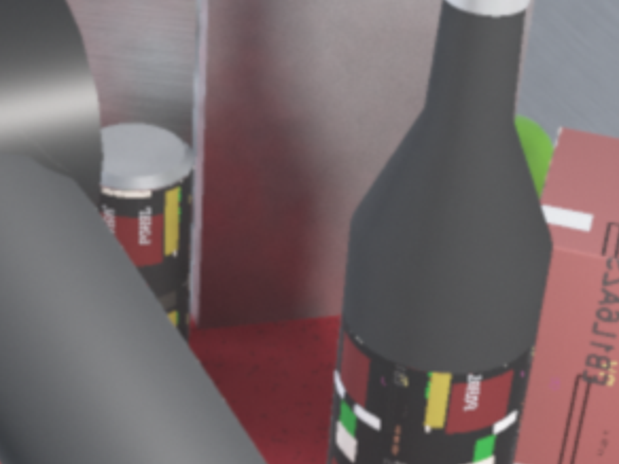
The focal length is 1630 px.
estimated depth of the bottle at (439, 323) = 0.578 metres.
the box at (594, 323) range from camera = 0.675 metres.
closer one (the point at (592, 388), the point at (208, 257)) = The point at (592, 388).
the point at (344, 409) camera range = 0.629 metres.
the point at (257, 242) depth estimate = 0.823 metres.
